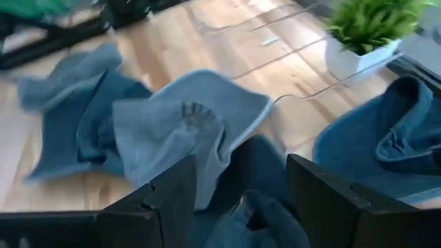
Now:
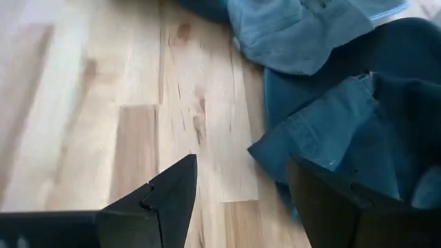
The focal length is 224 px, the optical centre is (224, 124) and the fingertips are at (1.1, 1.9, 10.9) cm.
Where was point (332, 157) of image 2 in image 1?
out of view
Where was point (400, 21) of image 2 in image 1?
[254, 137]
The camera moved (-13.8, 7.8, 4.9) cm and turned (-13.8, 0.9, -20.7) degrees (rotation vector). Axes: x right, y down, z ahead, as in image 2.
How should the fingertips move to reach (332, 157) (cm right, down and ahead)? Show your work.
Match in image 1: out of view, so can't triangulate
Depth by eye ~ 17.2 cm
Right of the camera = (x - centre x) * depth / focal length = (332 - 224) * 17.2 / 224 = 8.3 cm
Down from the camera = (y - centre y) * depth / focal length = (157 - 124) * 17.2 / 224 = 2.5 cm
From the fingertips = (right, down, depth) - fingertips = (8.3, 2.5, 17.2) - (1.1, 1.9, 10.9) = (7.2, 0.6, 6.3) cm
Is that point where the fingertips would close? no
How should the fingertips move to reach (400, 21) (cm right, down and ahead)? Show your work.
Match in image 1: (254, 137)
Lens distortion: small
Corrected for the turn = (254, 137) rotated by (13.8, -0.9, 20.7) degrees = (254, 93)
Shift in x = 254 - 400 = -146 px
Pixels from centre = 254 - 224 = 30 px
Depth = (focal length * move right - pixels from centre * move ahead) / shift = (224 * (-13.8) - 30 * 4.9) / (-146) = (-3091.2 - 147) / (-146) = -3238.2 / (-146) = 22.2 cm
Right of the camera ~ 17.6 cm
Down from the camera ~ -10.3 cm
From the fingertips = (right, down, depth) - fingertips = (17.6, -10.3, 22.2) - (1.1, 1.9, 10.9) = (16.5, -12.2, 11.3) cm
Is that point where the fingertips would close? no
